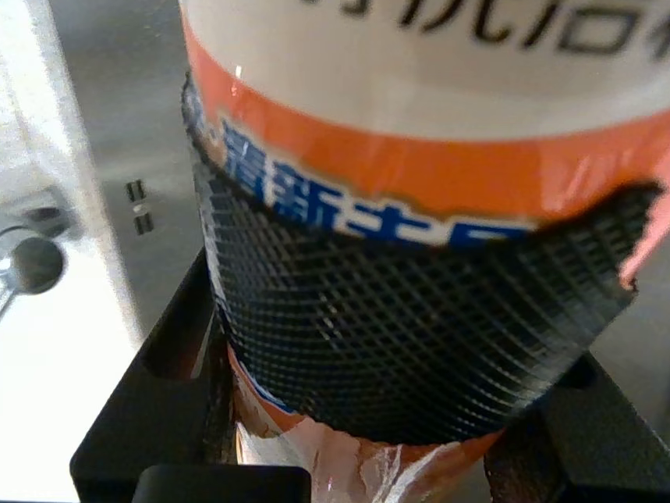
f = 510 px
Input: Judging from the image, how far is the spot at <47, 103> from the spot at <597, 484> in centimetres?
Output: 41.1
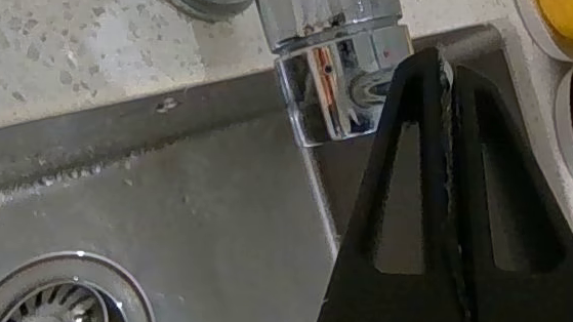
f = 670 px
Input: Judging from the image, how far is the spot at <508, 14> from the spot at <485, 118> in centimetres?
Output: 38.8
